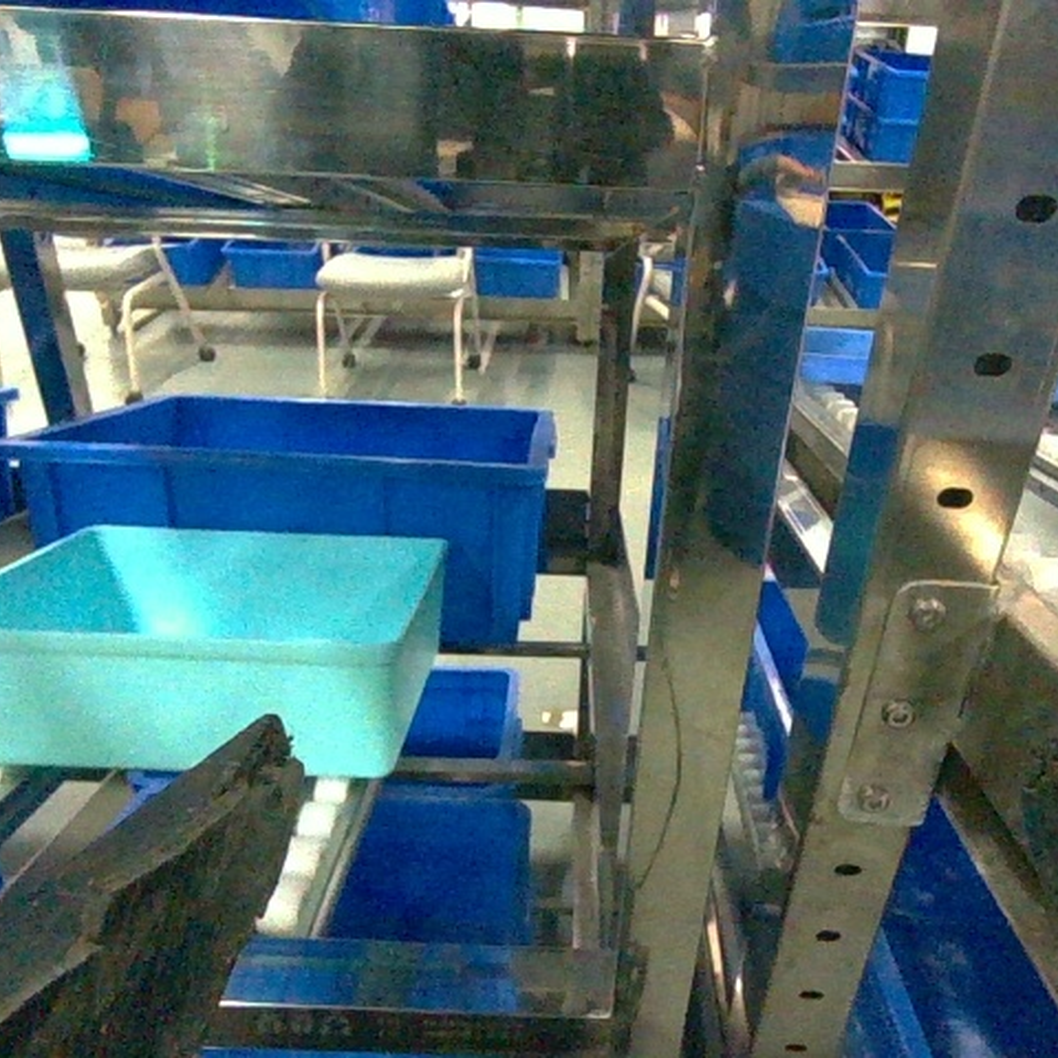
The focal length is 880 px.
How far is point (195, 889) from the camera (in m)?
0.07
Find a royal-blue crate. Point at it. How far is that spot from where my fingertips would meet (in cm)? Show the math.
Where the fingertips would meet: at (661, 746), depth ≈ 10.1 cm
Royal-blue crate: at (91, 479), depth ≈ 79.8 cm
Ahead = object depth - fingertip depth = 79.8 - 10.1 = 69.7 cm
Right of the fingertips ≈ -45.7 cm
Down from the fingertips ≈ -8.4 cm
Distance = sqrt(ahead^2 + right^2 + down^2) = sqrt(69.7^2 + (-45.7)^2 + (-8.4)^2) = 83.8 cm
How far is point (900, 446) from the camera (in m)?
0.31
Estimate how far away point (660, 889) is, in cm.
37.9
